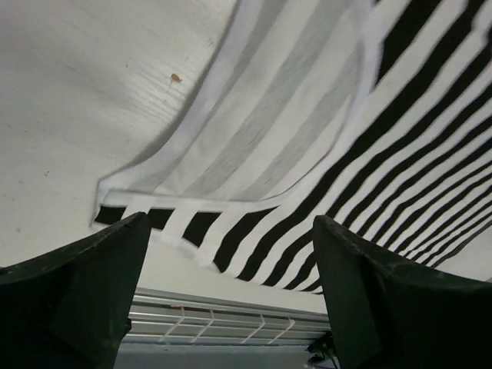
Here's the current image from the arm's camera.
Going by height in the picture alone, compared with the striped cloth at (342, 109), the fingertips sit lower.
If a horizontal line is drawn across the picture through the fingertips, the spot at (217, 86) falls above it.
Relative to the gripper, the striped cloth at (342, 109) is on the right.
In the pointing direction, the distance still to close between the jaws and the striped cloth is 11.9 cm.
